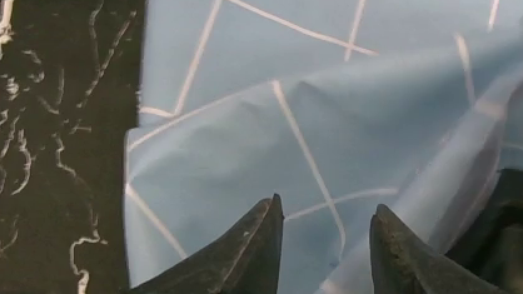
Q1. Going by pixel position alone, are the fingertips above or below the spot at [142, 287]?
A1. Above

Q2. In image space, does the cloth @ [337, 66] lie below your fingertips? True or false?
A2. False

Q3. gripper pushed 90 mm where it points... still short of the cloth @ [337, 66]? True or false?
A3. True

